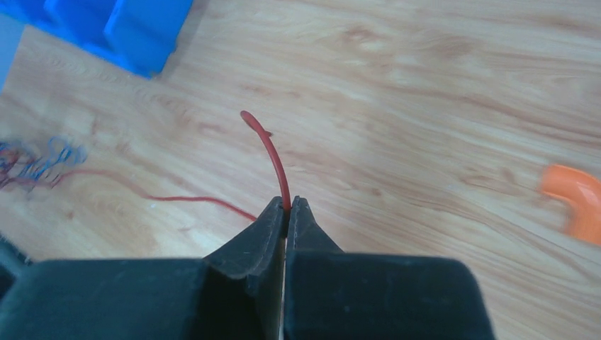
Q1. If someone looks at a mirrored copy of this photo, which side, left or right, should they search for the blue bin @ 126,30?
A1. right

Q2. Of two statements, 'the blue bin @ 126,30 is left of the centre' and 'the blue bin @ 126,30 is right of the centre', which is false, the second or the first?
A2. the second

Q3. Pushing the orange cylinder @ 570,185 rightward: does that bring it nearer the image centre?
A3. no

Q4. Of left or right, which half of the picture lacks the orange cylinder @ 570,185?
A4. left

